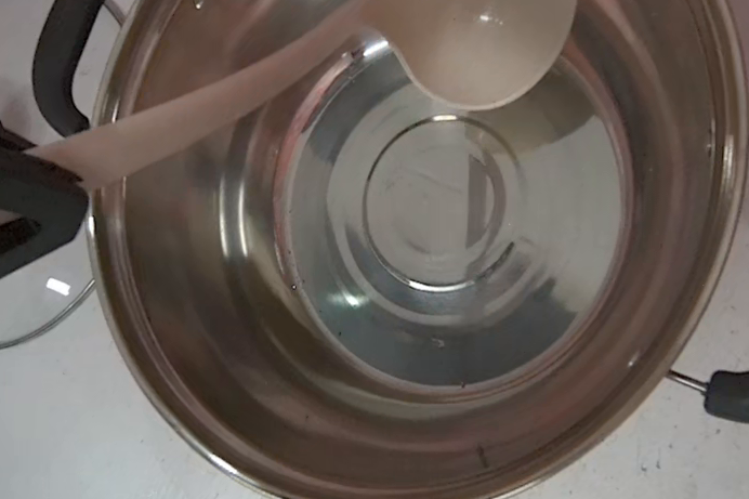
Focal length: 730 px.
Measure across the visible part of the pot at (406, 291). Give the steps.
True span ≈ 25.9 cm
Edge pixels: (95, 268), (741, 66)
Apparent span = √((741 − 95)² + (268 − 66)²) = 677 px
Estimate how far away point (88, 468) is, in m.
0.440
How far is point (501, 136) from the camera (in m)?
0.383
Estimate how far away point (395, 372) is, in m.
0.383
